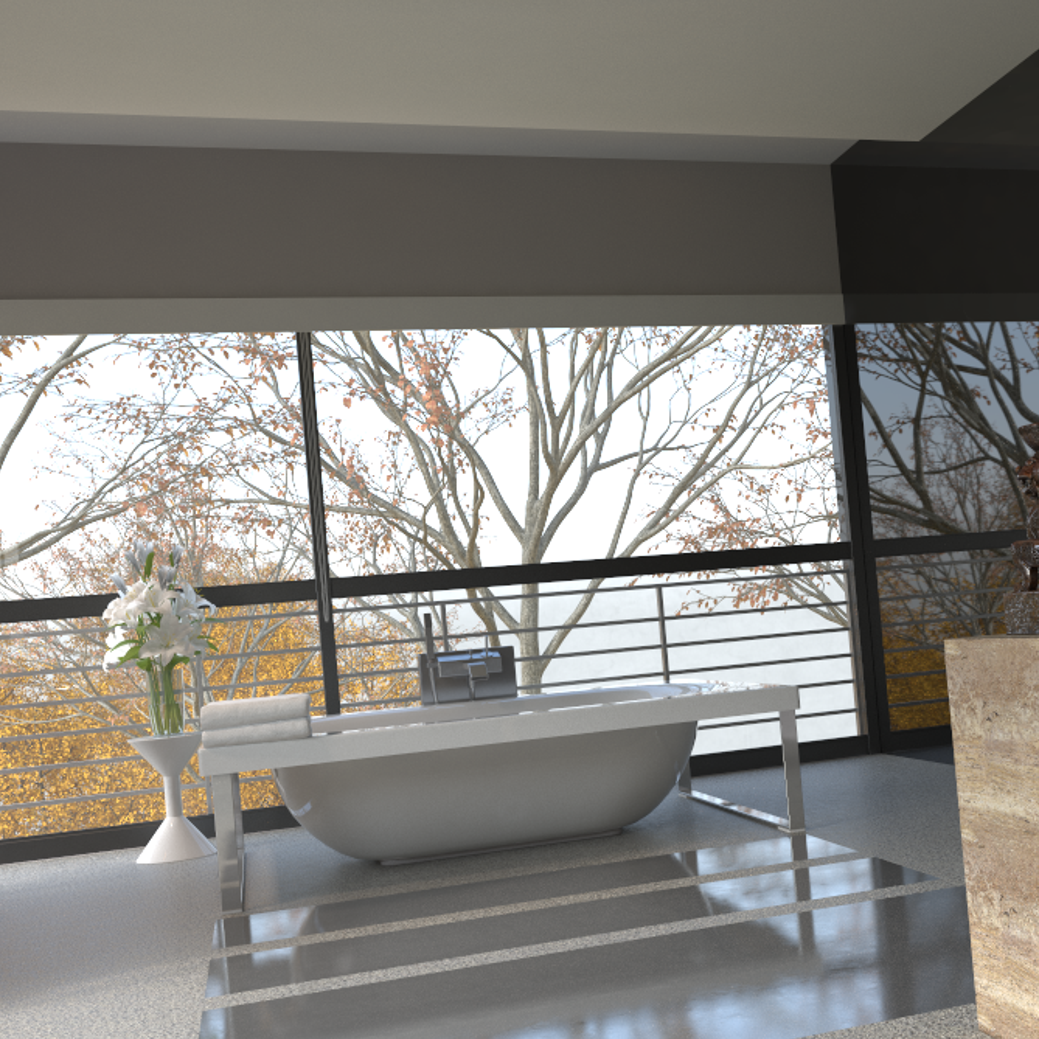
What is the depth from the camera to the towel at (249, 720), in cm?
432.9
